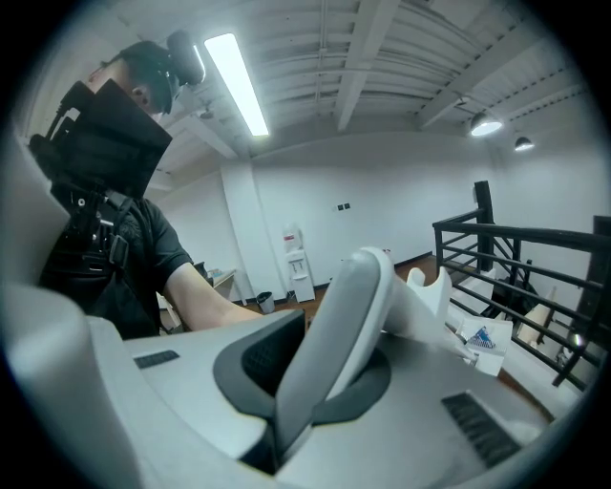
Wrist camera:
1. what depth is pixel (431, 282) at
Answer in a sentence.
The range from the camera to pixel (431, 282) is 1.7 m.
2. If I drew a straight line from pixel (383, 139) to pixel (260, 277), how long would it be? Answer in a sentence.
The vector from pixel (383, 139) to pixel (260, 277) has a length of 3.4 m.
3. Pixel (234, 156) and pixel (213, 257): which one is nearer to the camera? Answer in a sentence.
Between pixel (234, 156) and pixel (213, 257), the one that comes first in depth is pixel (234, 156).
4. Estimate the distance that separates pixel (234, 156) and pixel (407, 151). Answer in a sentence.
In the real scene, pixel (234, 156) and pixel (407, 151) are separated by 3.2 m, point to point.
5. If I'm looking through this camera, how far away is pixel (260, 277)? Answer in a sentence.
The photo places pixel (260, 277) at a depth of 2.4 m.
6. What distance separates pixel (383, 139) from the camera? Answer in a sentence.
Pixel (383, 139) has a depth from the camera of 2.2 m.
